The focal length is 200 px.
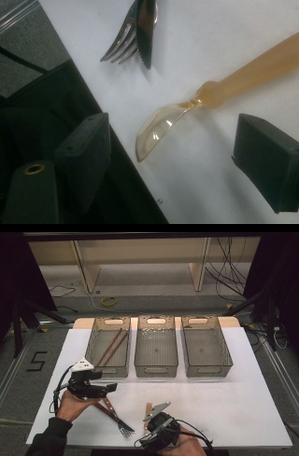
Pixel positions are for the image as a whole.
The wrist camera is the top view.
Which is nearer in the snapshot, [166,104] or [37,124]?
[166,104]

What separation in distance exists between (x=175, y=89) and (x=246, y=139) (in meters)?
0.058

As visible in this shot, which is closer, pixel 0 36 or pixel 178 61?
pixel 178 61

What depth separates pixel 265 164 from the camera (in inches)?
2.98

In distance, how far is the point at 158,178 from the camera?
12.0 centimetres

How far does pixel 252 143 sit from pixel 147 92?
0.239 feet

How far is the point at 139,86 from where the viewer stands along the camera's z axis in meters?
0.137

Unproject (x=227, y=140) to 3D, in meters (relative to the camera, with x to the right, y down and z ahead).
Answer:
(0.046, 0.017, 0.118)

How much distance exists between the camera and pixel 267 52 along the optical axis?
115mm

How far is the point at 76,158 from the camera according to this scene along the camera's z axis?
0.066 metres

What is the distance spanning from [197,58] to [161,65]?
24 mm

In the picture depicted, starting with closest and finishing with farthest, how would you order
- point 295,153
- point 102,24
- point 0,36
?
point 295,153, point 102,24, point 0,36

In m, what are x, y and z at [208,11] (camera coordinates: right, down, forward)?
(0.042, -0.070, 0.141)

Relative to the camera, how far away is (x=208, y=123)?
122mm

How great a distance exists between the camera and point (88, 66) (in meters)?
0.148

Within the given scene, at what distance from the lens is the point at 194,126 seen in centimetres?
12.4

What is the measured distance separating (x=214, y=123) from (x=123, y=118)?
0.188 feet
